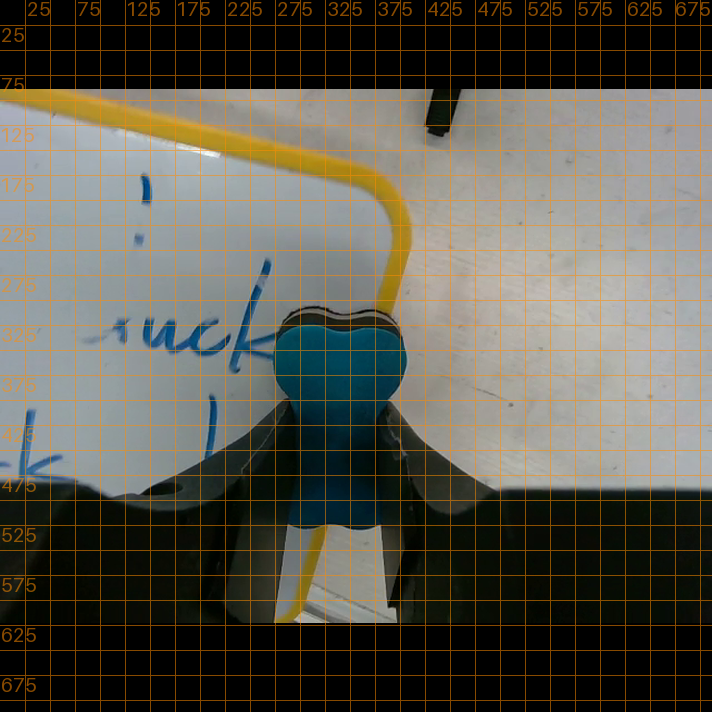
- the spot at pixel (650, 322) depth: 9 in.
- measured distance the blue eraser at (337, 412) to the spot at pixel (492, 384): 6 in.
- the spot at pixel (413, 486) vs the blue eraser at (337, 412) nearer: The spot at pixel (413, 486).
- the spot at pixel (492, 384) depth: 10 in.
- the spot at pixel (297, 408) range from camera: 5 in.
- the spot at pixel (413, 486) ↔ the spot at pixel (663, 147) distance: 9 in.
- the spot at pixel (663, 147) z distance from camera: 9 in.
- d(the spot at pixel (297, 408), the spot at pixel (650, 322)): 8 in.
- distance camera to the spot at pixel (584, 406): 9 in.
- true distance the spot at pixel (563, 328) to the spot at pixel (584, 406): 2 in.
